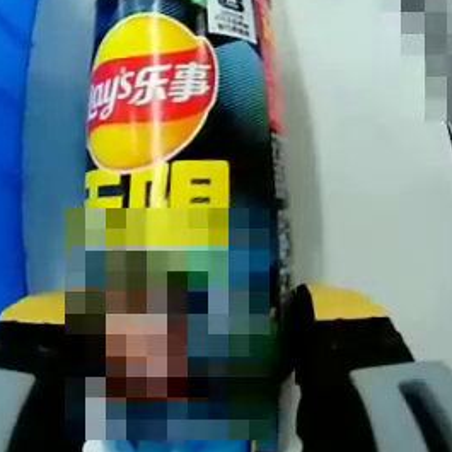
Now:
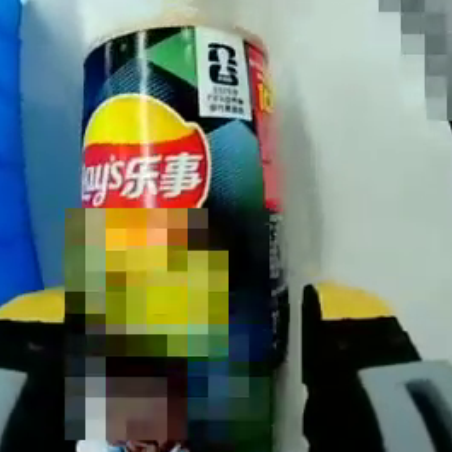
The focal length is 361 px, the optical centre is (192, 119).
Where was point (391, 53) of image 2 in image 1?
[393, 53]
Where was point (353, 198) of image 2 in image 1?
[343, 182]
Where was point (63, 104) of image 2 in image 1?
[71, 55]
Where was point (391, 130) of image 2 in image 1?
[387, 122]
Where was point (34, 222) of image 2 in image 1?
[24, 166]
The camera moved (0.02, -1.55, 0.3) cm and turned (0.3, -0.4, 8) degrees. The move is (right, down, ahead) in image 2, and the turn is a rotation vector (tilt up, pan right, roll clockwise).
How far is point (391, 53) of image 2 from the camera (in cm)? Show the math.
Match in image 1: (393, 53)
Lens distortion: too large to triangulate
Depth by eye: about 15.7 cm
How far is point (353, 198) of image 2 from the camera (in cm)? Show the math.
Match in image 1: (343, 182)
Lens distortion: too large to triangulate
Depth by eye: about 14.2 cm
